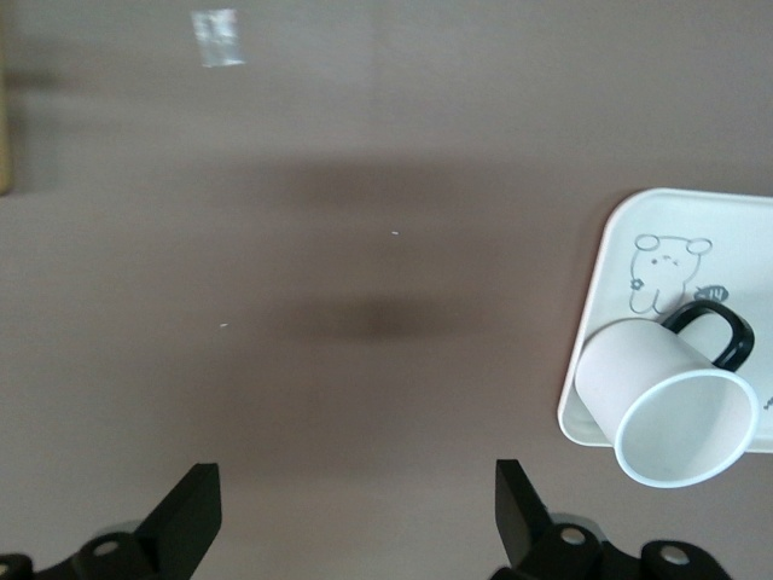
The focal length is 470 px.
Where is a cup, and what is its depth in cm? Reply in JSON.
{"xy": [678, 416], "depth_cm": 36.6}
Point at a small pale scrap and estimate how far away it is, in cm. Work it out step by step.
Location: (213, 24)
Edge pixels: (196, 40), (237, 34)
Size in the image = √((237 − 196)² + (40 − 34)²) = 41 px
Physical size ≈ 2.5 cm
Distance = focal length × physical size ÷ size in the image = 470 × 2.5 ÷ 41 = 28.7 cm
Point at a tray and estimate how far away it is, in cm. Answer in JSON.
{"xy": [678, 247], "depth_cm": 34.3}
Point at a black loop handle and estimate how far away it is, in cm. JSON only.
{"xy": [737, 353], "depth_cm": 29.5}
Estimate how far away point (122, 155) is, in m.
0.302
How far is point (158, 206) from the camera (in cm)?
31.6
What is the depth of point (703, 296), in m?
0.360
